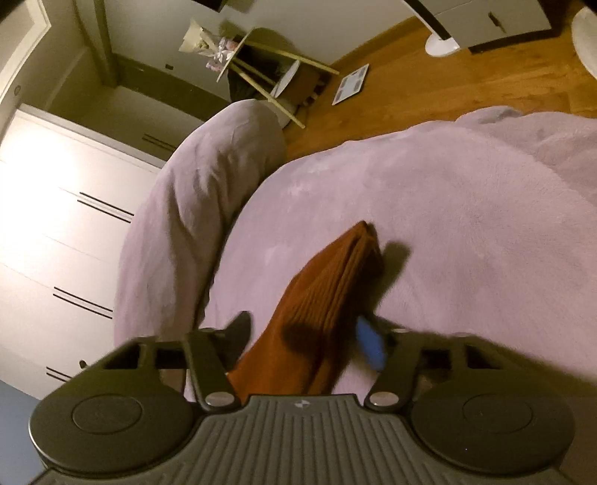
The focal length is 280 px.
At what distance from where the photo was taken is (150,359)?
69mm

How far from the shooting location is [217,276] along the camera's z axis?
430 millimetres

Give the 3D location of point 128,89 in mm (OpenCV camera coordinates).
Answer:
(-2259, -2109, 2603)

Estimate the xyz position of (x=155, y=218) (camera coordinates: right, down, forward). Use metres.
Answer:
(-0.255, -0.060, 0.429)

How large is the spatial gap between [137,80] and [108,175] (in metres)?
1.743

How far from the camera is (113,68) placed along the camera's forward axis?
6.968ft

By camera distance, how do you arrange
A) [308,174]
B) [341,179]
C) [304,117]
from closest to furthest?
[341,179] → [308,174] → [304,117]

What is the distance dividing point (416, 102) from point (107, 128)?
11.305ft

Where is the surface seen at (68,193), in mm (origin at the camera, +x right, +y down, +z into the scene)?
(-1744, -442, 1479)

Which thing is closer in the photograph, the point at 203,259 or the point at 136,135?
the point at 203,259

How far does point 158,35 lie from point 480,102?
236.4cm

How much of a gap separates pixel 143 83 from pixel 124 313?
330.9cm

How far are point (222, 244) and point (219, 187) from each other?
0.097 metres

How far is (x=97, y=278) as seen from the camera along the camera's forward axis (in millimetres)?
1686

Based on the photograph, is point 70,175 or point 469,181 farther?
point 70,175

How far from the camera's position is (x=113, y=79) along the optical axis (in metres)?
2.314

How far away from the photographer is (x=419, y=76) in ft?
3.089

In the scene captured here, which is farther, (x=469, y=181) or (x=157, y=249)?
(x=157, y=249)

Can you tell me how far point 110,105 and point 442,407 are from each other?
3987 millimetres

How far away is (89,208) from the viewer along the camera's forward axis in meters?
1.586

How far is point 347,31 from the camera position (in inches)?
47.46

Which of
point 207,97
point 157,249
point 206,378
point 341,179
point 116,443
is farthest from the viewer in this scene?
point 207,97

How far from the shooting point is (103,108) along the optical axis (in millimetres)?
2477
